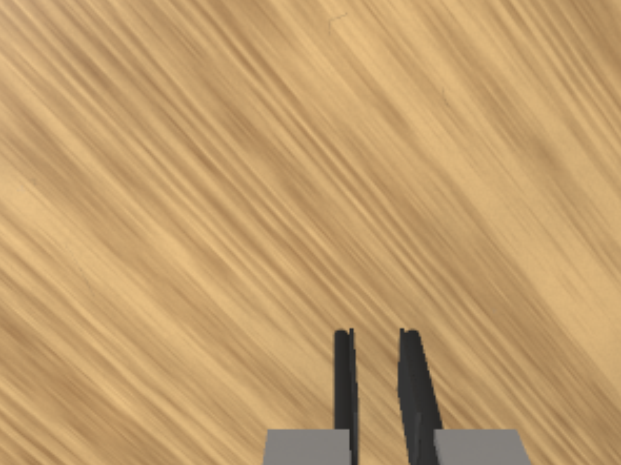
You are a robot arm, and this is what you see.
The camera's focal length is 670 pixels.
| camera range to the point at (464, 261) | 6.2 inches |
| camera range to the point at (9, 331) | 6.5 inches |
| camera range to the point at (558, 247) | 6.2 inches |
